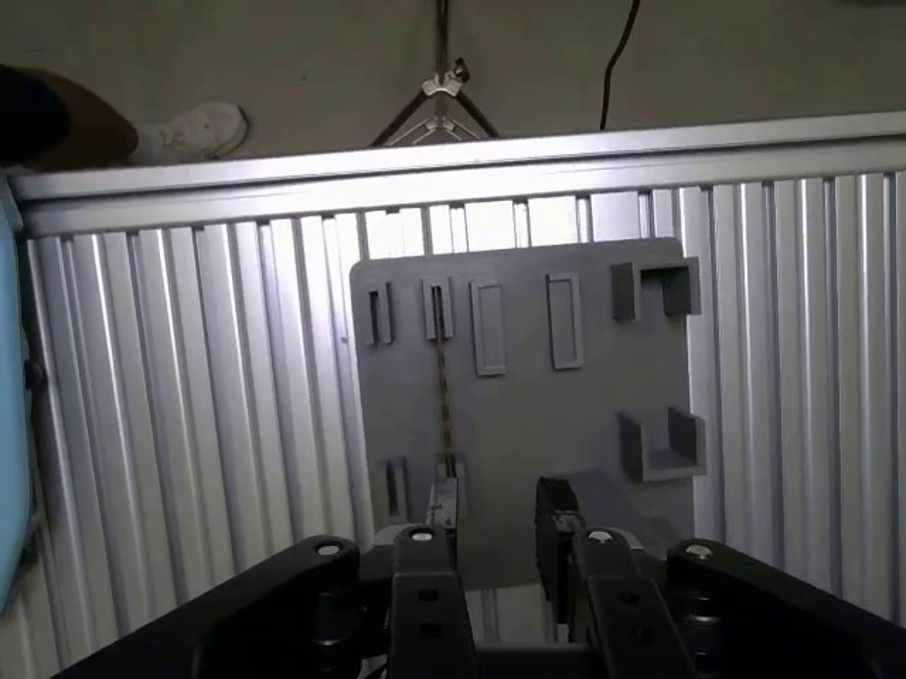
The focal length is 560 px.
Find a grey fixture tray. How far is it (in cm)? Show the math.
Position in the image: (564, 335)
Opposite edges: (366, 428), (686, 404)
Span in the image = √((686 − 366)² + (428 − 404)²) = 321 px
True span ≈ 20.3 cm
Depth = focal length × true span ÷ span in the image = 560 × 20.3 ÷ 321 = 35.4 cm
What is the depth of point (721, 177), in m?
0.350
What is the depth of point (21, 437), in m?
0.310
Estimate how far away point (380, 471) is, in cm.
34.5
